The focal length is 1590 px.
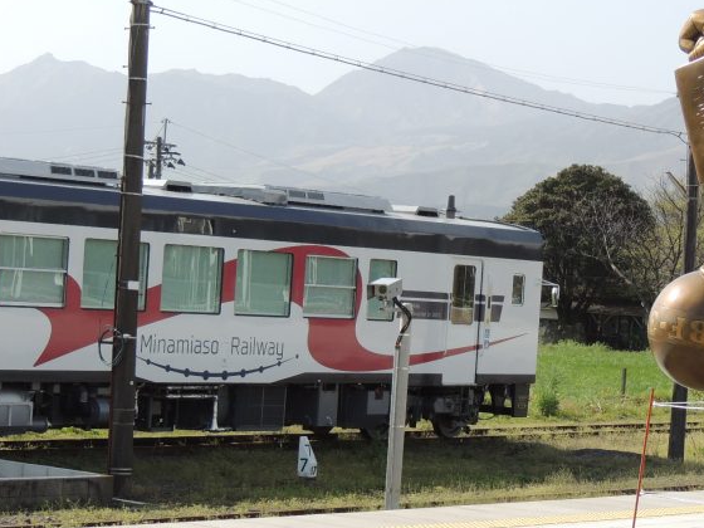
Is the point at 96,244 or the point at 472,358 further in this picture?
the point at 472,358

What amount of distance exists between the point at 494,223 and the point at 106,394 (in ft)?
25.5

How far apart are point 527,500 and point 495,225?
725 cm

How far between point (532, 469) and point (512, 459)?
3.51ft

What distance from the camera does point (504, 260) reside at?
955 inches

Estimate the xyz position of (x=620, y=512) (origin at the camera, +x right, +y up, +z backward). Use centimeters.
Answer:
(285, -264, -1672)

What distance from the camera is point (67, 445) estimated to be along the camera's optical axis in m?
21.3

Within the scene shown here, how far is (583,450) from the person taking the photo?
77.7 ft

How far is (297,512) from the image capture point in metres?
15.9

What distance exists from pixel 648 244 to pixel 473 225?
31.1 meters

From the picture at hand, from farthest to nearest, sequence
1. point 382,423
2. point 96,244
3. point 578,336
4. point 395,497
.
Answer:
point 578,336 > point 382,423 > point 96,244 > point 395,497

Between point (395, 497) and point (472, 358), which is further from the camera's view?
point (472, 358)

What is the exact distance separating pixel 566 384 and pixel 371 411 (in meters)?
13.7

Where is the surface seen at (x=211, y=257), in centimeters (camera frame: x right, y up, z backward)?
(-180, 9, -2056)

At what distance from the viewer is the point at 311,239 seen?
847 inches

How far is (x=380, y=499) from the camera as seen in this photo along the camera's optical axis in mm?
17599

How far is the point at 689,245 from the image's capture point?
21515 millimetres

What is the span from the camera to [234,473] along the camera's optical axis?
19.4 meters

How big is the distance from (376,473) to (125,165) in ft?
20.6

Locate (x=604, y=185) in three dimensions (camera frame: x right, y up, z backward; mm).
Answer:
(9338, 2915, -58718)

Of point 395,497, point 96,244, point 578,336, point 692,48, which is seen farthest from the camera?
point 578,336

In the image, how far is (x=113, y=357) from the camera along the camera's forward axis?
1627 cm

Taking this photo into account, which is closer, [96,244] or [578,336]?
[96,244]
